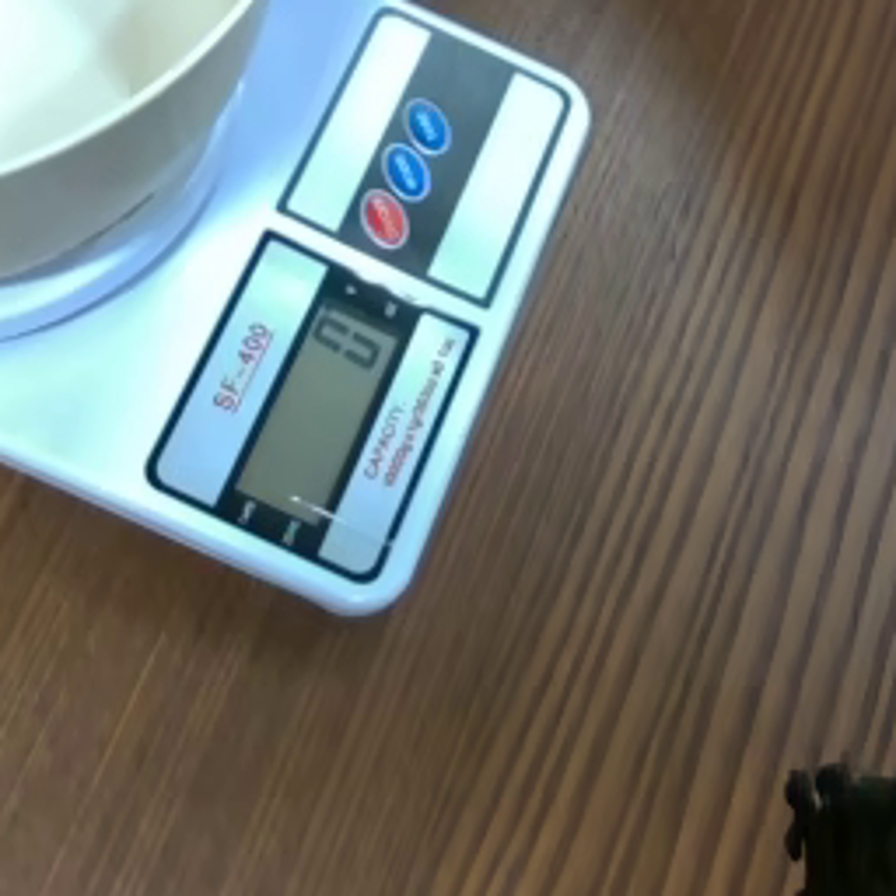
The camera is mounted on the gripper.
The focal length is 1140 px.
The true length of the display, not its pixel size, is 5.0 centimeters.
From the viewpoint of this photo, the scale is 25.6 centimeters away.
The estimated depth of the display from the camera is 25.5 centimeters.
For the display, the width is 2.0 centimeters.
